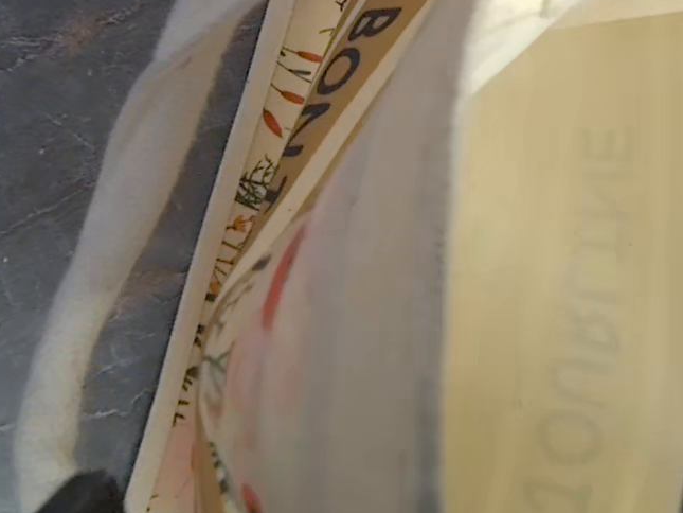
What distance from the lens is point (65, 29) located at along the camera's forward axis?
283 millimetres

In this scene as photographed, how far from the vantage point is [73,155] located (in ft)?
0.95

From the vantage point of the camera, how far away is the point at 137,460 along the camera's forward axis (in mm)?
306

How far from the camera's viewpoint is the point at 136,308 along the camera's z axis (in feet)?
1.01
